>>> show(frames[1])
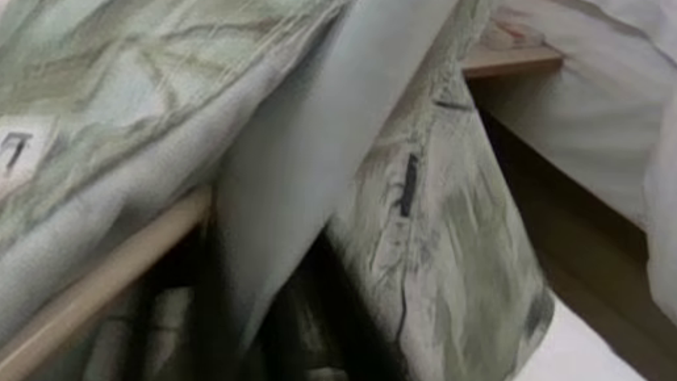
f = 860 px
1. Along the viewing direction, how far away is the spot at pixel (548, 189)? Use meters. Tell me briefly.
The depth is 1.64 meters.
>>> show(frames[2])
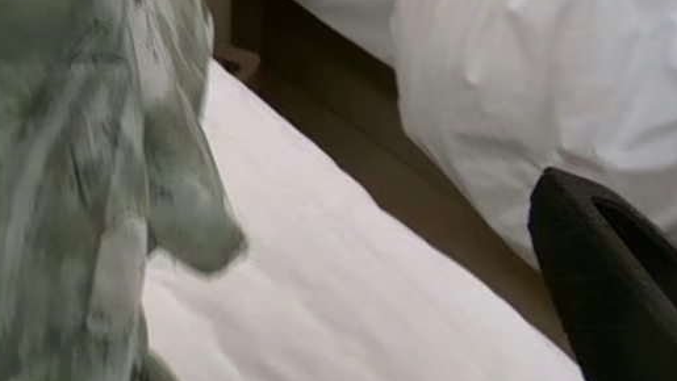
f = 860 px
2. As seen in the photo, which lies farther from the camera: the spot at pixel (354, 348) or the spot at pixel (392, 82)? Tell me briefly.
The spot at pixel (392, 82) is farther.
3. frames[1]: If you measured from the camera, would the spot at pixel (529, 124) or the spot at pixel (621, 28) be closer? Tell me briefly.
It's the spot at pixel (621, 28).
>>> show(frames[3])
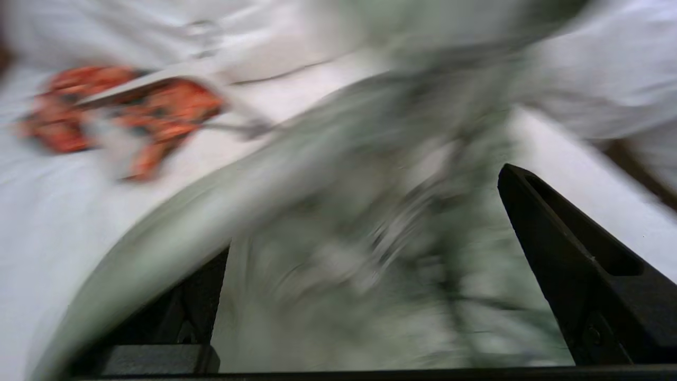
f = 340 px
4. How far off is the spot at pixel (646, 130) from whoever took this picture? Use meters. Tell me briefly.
Around 0.83 meters.
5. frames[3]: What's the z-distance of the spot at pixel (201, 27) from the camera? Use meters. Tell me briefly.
0.73 meters from the camera.
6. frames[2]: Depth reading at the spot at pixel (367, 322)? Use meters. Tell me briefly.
0.58 meters or so.
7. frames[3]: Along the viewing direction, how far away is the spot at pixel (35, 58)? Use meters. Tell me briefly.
The spot at pixel (35, 58) sits about 0.84 meters away.
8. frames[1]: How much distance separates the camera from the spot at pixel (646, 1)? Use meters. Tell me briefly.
Somewhere near 1.29 meters.
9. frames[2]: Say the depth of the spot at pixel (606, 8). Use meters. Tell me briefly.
Close to 0.94 meters.
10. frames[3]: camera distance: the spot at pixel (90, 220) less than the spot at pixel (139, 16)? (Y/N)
Y
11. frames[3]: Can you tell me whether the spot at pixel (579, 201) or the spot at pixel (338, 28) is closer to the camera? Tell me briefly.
The nearer one is the spot at pixel (579, 201).
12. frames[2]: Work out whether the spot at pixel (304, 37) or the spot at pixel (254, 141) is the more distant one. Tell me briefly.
Farther: the spot at pixel (304, 37)
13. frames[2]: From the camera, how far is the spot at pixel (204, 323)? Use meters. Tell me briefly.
Looks like 0.57 meters.
